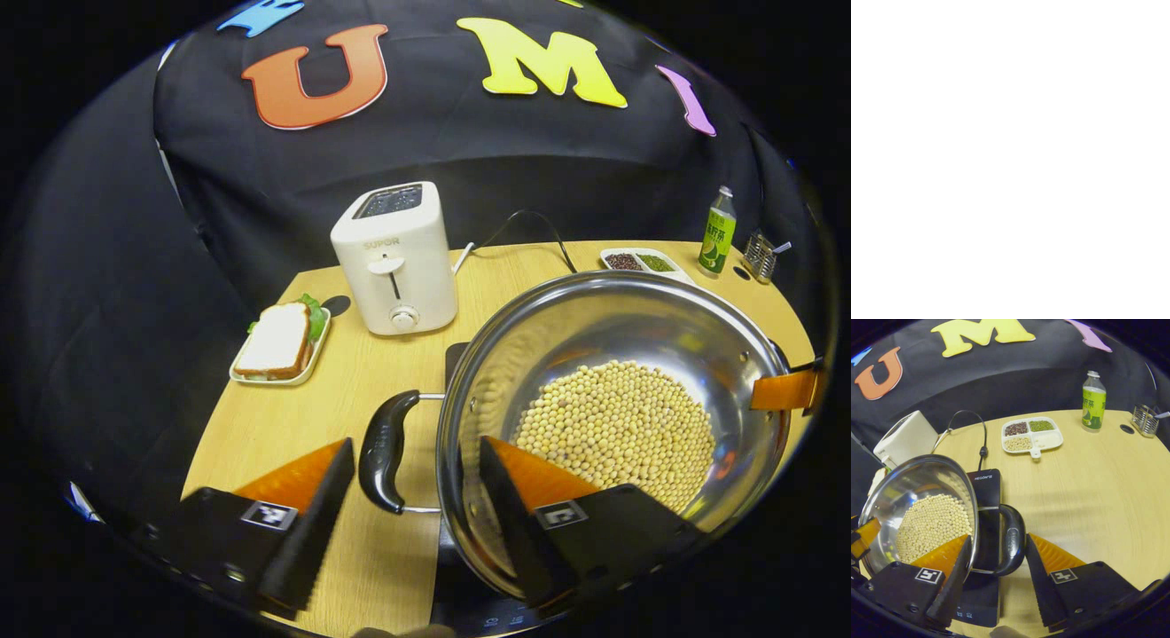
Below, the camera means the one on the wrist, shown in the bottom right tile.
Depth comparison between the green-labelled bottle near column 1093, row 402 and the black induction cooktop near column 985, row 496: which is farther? The green-labelled bottle
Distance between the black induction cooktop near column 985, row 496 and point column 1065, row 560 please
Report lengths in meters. 0.170 m
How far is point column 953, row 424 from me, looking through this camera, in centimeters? 50.1 cm
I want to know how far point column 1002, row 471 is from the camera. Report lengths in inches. 13.0 in
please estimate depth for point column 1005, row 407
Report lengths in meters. 0.515 m
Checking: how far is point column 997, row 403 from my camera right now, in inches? 19.4 in
